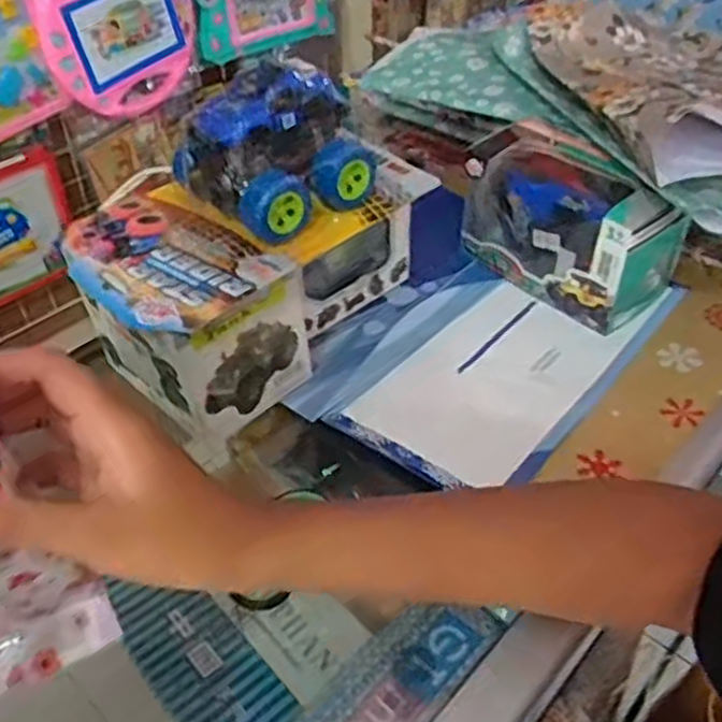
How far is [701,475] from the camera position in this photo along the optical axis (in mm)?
435

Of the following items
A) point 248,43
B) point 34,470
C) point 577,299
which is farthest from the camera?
point 248,43

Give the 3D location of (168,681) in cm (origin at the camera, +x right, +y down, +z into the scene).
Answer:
(-14.3, 23.8, 56.5)

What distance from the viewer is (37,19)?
111.2 centimetres

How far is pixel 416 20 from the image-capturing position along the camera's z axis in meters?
2.035

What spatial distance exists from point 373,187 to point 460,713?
300 mm

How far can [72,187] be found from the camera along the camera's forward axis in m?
1.300

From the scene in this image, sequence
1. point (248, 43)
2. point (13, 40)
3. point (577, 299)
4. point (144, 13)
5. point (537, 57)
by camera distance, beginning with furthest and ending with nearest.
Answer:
point (248, 43), point (144, 13), point (13, 40), point (537, 57), point (577, 299)

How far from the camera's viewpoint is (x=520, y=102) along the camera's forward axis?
0.584m

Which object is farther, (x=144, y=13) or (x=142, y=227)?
(x=144, y=13)

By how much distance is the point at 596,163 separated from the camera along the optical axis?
49.3 cm

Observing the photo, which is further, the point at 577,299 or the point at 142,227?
the point at 577,299

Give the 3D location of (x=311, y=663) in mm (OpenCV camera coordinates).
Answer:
(-38, 228, 575)

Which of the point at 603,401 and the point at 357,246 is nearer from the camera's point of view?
the point at 603,401

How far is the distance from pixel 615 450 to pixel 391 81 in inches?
14.35

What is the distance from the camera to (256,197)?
1.361 feet

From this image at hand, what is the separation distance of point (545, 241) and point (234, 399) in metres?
0.228

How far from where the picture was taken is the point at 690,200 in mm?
438

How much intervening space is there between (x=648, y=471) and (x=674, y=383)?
7.7cm

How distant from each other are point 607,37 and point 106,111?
34.15 inches

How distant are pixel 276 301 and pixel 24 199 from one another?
3.243 feet

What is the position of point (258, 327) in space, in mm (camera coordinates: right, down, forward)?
(-58, -19, 432)

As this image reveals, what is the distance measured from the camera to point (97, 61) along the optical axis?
3.882ft
